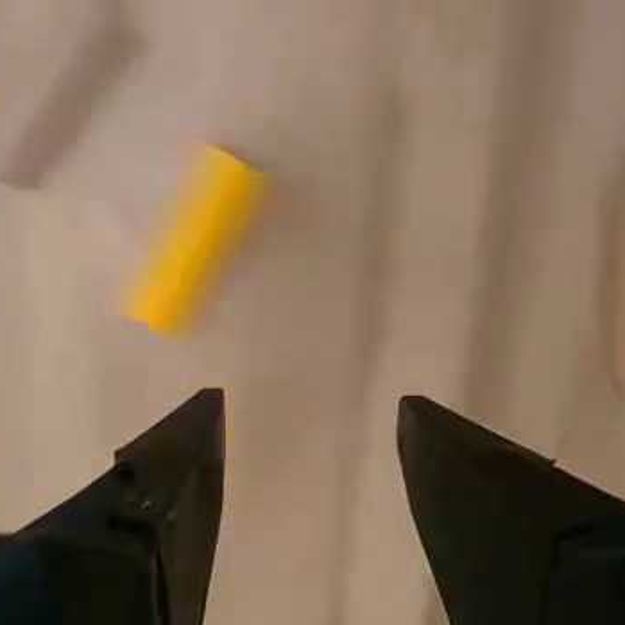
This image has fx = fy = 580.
In the camera picture, the vertical way to aim at the yellow block at (x=196, y=237) is up.
To reach the yellow block at (x=196, y=237), the hand has to go left.
Only counting the approach direction, the yellow block at (x=196, y=237) is forward of the fingertip plane by 132 millimeters.
